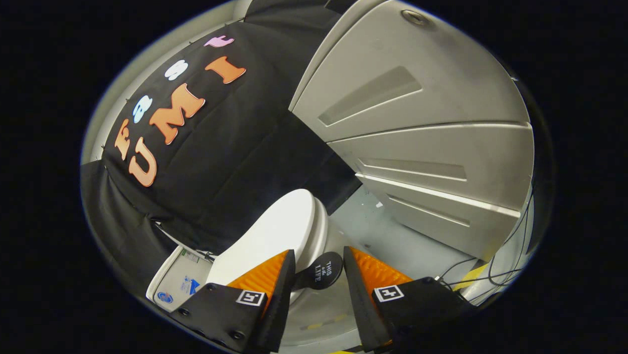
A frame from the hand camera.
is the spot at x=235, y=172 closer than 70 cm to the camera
No.
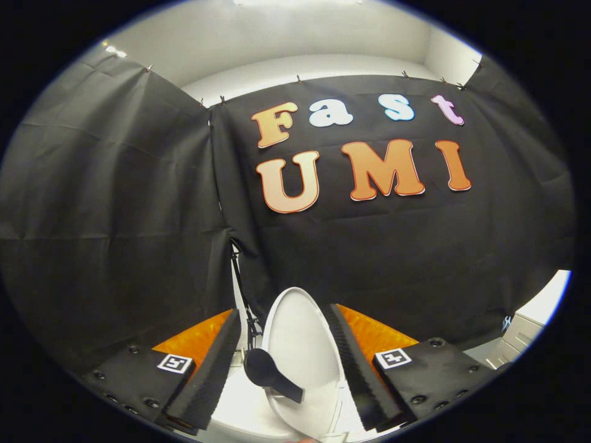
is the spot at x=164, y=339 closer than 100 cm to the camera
Yes.
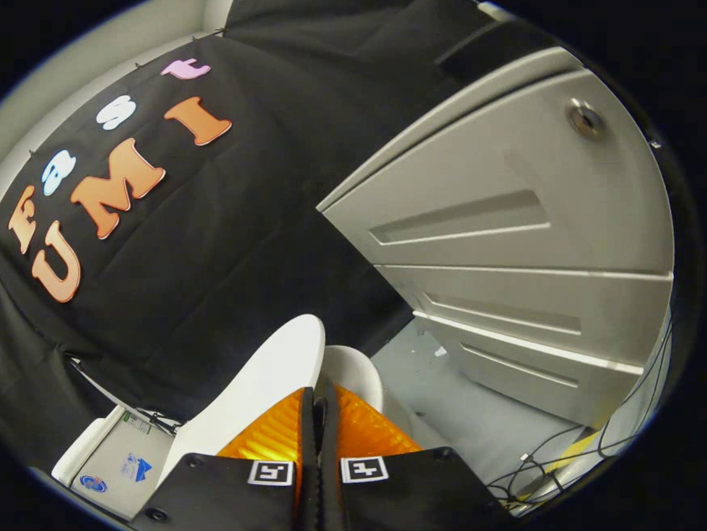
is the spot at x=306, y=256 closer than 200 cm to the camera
Yes.
